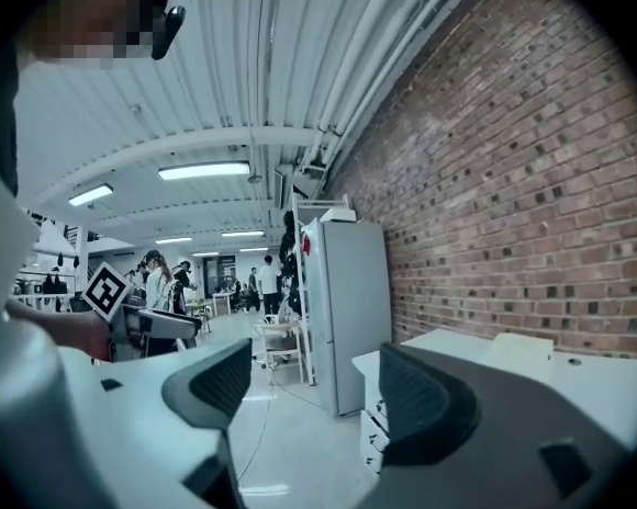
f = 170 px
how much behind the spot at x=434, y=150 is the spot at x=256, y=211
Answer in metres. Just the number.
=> 3.09
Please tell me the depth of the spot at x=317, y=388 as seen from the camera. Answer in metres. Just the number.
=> 1.32
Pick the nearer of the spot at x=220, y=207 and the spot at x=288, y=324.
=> spot at x=288, y=324
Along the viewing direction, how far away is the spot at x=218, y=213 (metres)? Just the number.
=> 3.63
